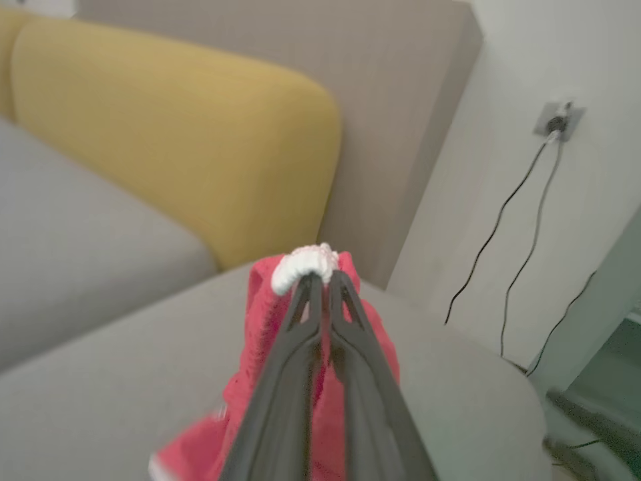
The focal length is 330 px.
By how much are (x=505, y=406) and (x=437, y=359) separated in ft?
0.313

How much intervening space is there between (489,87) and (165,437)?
82.3 cm

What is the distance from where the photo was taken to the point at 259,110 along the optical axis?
1.606ft

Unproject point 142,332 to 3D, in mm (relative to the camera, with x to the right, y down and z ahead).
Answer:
(-186, 96, 337)

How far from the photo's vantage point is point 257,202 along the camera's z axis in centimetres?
54.2

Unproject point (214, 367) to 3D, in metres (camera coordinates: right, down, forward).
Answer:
(-0.105, 0.125, 0.316)

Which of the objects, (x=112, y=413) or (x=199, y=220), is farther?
(x=199, y=220)

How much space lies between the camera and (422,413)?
0.344 m

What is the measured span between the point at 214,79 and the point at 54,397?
48.0 cm

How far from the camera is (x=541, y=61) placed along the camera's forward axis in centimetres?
62.8

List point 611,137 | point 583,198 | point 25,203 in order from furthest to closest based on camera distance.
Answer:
1. point 583,198
2. point 611,137
3. point 25,203

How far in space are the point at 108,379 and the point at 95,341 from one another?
55 mm

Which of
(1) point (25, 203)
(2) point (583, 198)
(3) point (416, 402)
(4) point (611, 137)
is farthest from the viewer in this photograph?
(2) point (583, 198)

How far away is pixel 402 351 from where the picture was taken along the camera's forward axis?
0.425m

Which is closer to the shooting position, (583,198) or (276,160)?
(276,160)

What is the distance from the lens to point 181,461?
0.191m

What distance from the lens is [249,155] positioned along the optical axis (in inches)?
19.93

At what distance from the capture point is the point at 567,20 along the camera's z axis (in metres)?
0.594

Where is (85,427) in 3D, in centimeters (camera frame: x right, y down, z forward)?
(-17.7, 14.1, 23.4)

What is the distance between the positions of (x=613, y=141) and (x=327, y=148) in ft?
1.795

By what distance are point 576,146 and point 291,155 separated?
1.873 ft

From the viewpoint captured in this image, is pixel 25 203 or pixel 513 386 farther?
pixel 25 203

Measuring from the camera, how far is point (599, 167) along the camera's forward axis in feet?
2.080
